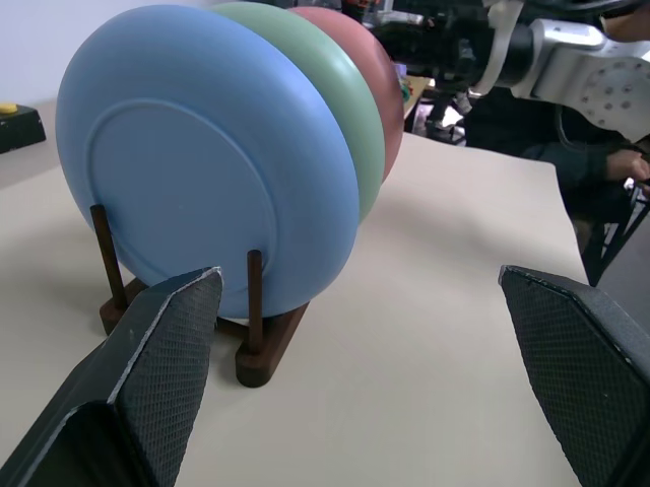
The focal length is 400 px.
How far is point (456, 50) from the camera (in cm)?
30.3
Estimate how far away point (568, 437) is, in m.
0.07
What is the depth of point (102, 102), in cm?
19.6
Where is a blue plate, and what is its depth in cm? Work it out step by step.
Pixel: (202, 152)
Edge pixels: (95, 31), (318, 292)
Apparent span = sqrt((318 - 95)^2 + (292 - 31)^2) = 343 px
Real span: about 17.2 cm
Distance = focal length * real span / apparent span = 400 * 17.2 / 343 = 20.1 cm
